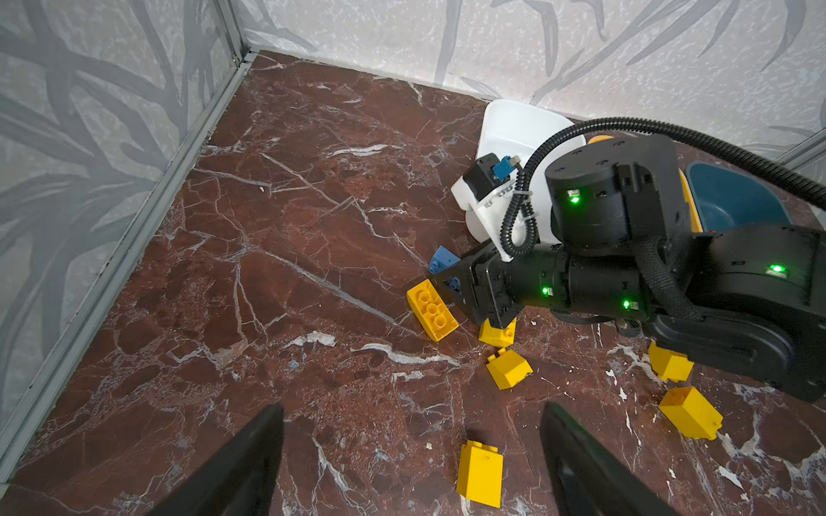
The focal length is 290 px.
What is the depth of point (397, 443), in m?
0.295
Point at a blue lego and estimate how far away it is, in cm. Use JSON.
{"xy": [440, 256], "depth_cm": 36.7}
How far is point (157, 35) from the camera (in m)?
0.402
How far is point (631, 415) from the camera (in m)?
0.344
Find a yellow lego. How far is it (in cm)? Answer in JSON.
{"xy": [686, 409], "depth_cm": 32.4}
